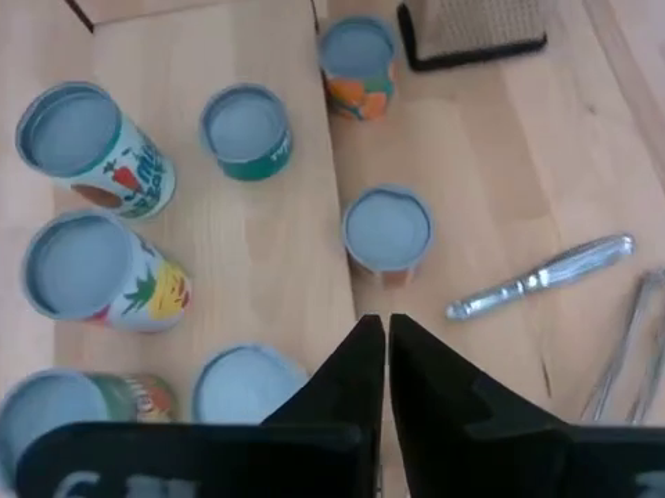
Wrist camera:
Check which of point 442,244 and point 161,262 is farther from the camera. point 442,244
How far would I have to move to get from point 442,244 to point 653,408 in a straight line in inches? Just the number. 7.5
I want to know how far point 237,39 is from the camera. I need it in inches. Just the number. 15.2
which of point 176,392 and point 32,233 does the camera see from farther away point 32,233
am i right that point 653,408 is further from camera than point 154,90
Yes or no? no
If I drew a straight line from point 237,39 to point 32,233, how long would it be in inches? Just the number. 9.8
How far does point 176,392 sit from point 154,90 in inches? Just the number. 9.7
